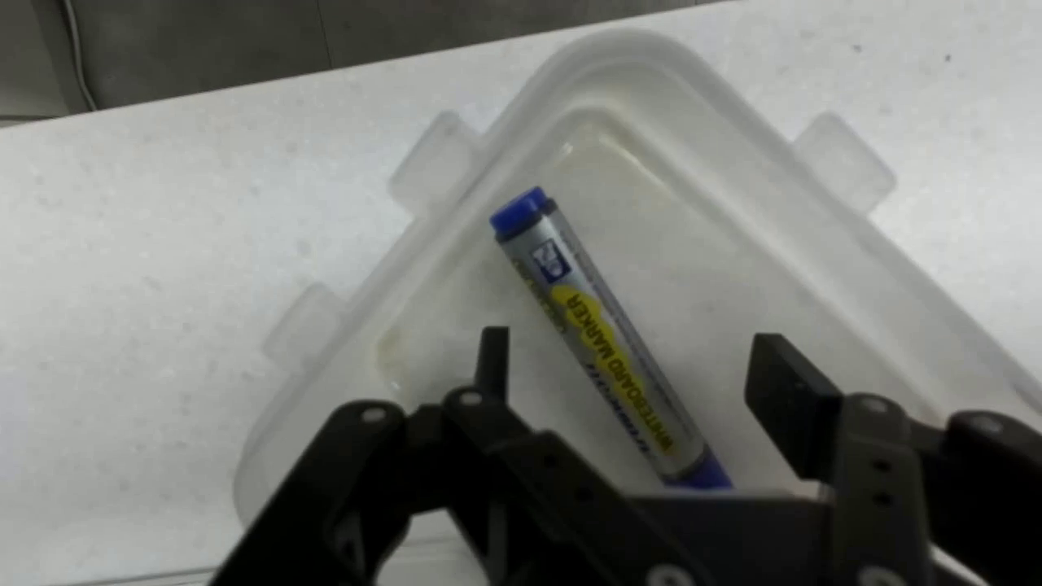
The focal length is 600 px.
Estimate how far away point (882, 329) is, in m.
0.182
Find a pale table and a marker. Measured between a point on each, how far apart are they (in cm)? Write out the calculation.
Pale table: pixel (146, 244), depth ≈ 18.2 cm
Marker: pixel (606, 341), depth ≈ 16.1 cm
Gap in the image plane ≈ 14.0 cm
Depth gap = 18.2 - 16.1 = 2.1 cm
Total distance = √(gap in the image plane² + depth gap²) = √(14.0² + 2.1²) = 14.2 cm
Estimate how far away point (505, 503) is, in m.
0.097
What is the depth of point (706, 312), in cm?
18.2
